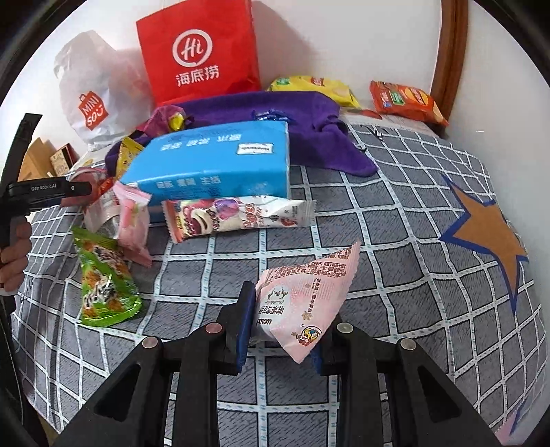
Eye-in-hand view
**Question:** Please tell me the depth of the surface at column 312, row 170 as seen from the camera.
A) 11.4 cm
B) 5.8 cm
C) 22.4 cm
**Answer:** C

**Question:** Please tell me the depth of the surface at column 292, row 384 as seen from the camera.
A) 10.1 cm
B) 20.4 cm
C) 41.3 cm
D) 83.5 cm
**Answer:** A

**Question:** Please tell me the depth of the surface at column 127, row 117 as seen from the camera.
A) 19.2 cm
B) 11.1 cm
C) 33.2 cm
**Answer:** C

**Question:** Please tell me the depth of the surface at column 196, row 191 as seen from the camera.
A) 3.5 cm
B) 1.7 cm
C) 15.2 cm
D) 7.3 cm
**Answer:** C

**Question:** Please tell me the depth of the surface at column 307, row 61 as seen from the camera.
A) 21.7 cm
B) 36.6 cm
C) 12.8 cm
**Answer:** B

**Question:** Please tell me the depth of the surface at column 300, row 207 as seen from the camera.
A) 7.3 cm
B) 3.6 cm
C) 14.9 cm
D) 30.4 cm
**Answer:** C

